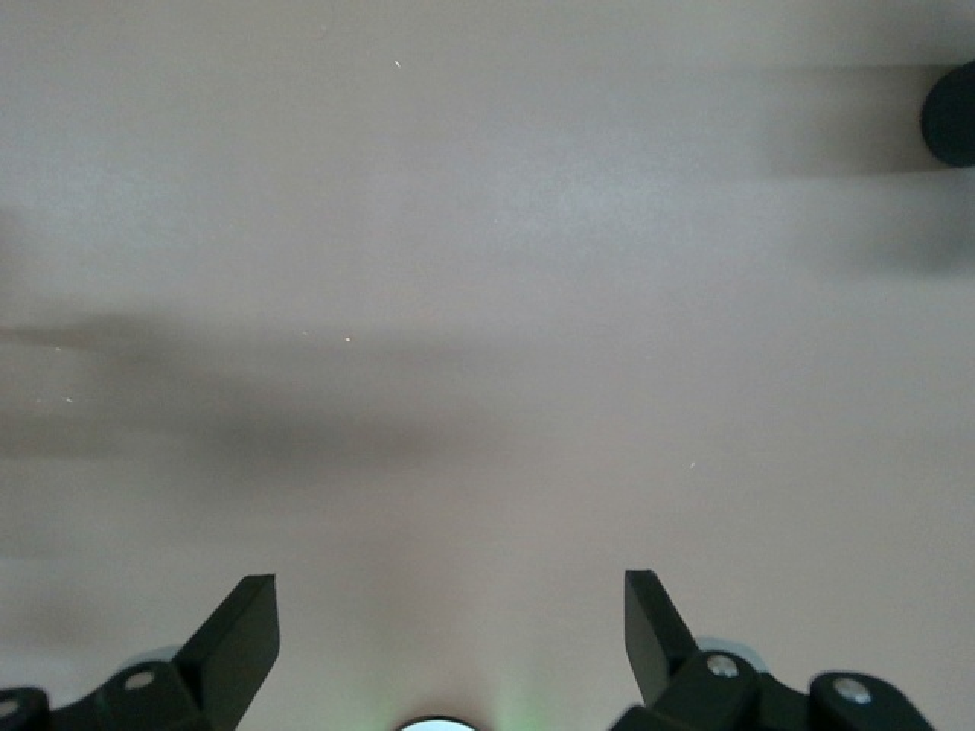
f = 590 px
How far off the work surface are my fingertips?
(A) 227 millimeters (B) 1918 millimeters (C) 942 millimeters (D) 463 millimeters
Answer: D
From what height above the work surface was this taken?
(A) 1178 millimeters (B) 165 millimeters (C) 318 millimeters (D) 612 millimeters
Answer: D
